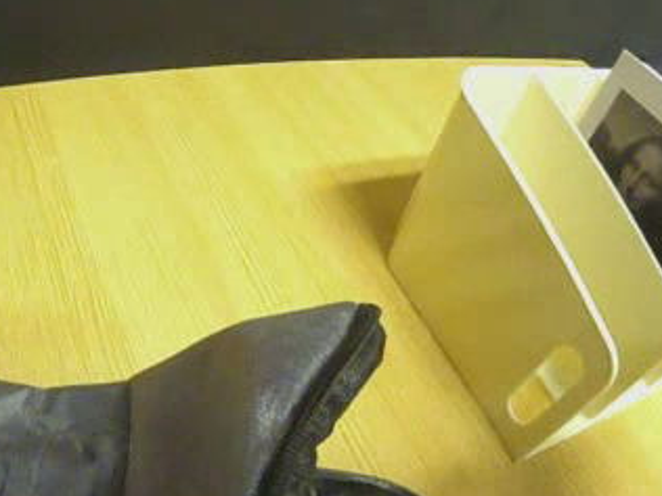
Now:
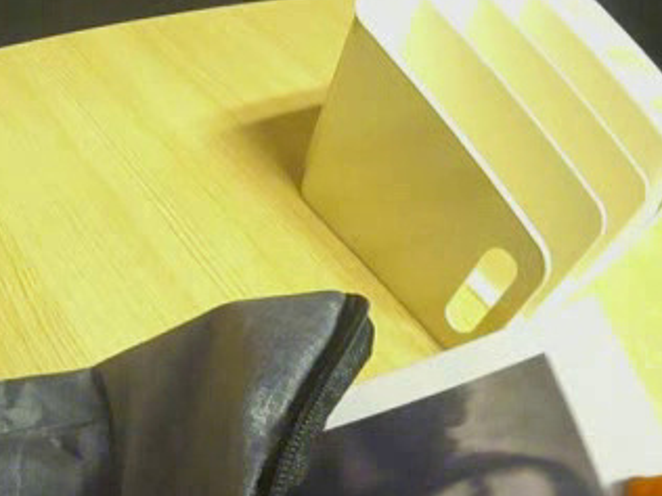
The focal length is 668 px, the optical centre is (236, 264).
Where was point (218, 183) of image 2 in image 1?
[306, 238]
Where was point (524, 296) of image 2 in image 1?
[588, 396]
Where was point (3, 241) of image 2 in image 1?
[82, 266]
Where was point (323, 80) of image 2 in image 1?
[427, 148]
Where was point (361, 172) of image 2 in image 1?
[448, 247]
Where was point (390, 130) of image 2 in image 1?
[482, 208]
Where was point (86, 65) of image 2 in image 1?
[199, 102]
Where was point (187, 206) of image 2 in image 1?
[269, 256]
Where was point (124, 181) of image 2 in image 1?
[213, 222]
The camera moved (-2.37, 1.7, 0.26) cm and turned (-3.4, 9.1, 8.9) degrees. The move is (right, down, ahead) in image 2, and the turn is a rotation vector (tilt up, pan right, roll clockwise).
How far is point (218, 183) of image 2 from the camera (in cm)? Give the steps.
Match in image 1: (306, 238)
Lens distortion: too large to triangulate
Estimated depth: about 58.1 cm
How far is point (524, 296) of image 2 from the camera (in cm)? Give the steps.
Match in image 1: (588, 396)
Lens distortion: too large to triangulate
Estimated depth: about 40.9 cm
